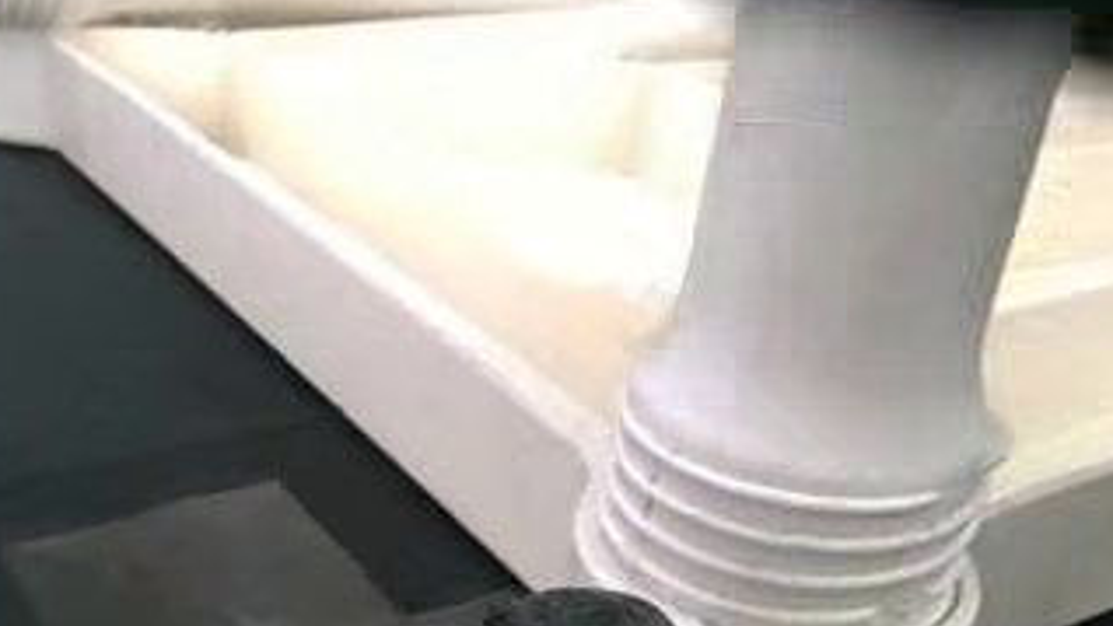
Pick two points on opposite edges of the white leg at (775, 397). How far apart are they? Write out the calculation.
Actual size ≈ 4.4 cm
Edges: (639, 374), (995, 435)
Size in pixels = √((995 - 639)² + (435 - 374)²) = 361 px
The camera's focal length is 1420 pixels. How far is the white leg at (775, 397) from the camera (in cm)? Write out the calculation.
Depth = focal length × actual size / size in pixels = 1420 × 4.4 / 361 = 17.3 cm
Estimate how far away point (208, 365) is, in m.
0.310
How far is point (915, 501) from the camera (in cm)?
17.1
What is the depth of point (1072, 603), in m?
0.237
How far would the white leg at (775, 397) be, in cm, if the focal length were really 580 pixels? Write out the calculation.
Depth = focal length × actual size / size in pixels = 580 × 4.4 / 361 = 7.1 cm
